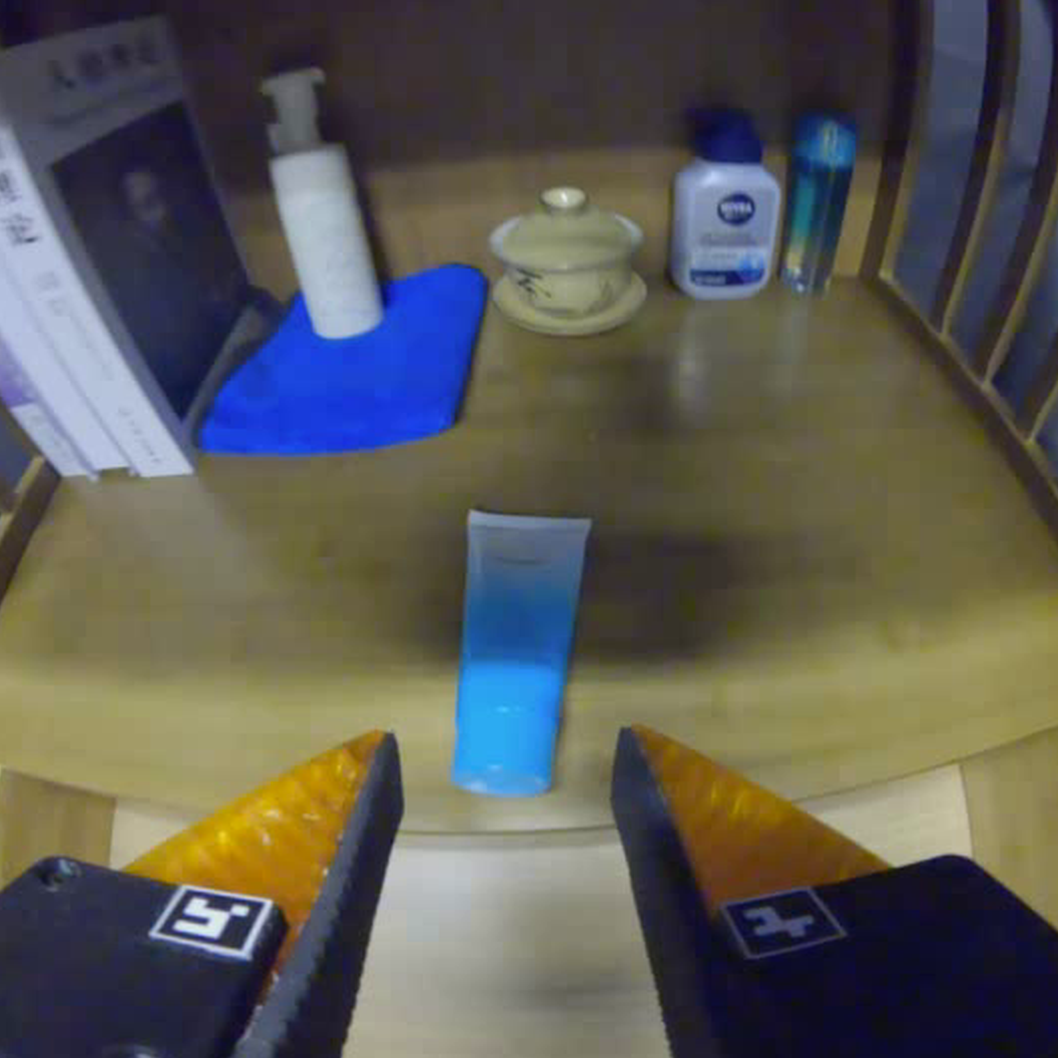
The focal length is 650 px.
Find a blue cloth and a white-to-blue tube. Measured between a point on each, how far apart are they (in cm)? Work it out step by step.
Blue cloth: at (355, 393), depth ≈ 30.4 cm
White-to-blue tube: at (525, 550), depth ≈ 24.2 cm
Difference across the image ≈ 11.4 cm
Depth difference = 30.4 − 24.2 = 6.2 cm
Total distance = √(difference across the image² + depth difference²) = √(11.4² + 6.2²) = 13.0 cm
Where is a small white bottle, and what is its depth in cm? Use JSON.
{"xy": [720, 189], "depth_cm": 30.4}
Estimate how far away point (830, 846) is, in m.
0.081
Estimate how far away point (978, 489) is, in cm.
25.0
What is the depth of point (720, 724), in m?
0.193
